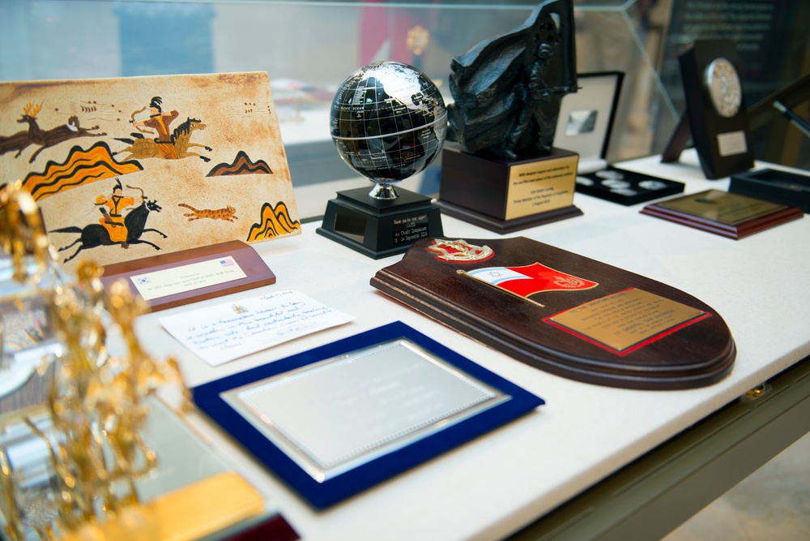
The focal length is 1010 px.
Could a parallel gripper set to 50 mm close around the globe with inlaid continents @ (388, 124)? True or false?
False
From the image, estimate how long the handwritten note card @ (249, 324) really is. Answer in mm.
147 mm
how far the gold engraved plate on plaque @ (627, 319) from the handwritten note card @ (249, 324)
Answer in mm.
309 mm
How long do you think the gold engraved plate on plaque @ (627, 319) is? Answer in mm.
129 mm
